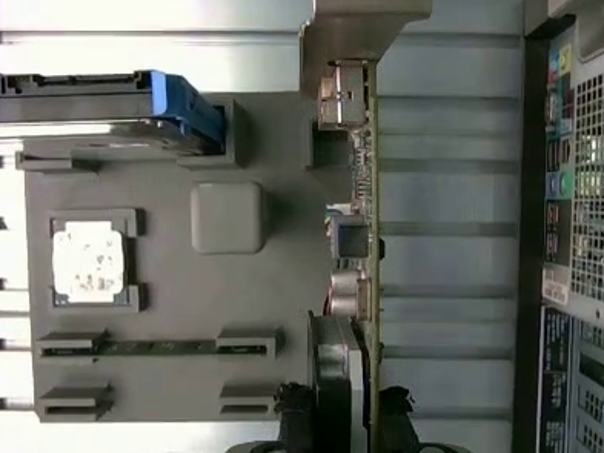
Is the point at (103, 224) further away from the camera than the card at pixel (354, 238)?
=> Yes.
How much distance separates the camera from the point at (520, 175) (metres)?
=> 0.379
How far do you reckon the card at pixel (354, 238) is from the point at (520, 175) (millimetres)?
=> 262
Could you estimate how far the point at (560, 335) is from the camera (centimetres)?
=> 36.7
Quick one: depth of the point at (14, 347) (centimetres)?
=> 40.4
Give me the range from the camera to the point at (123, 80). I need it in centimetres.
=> 23.3
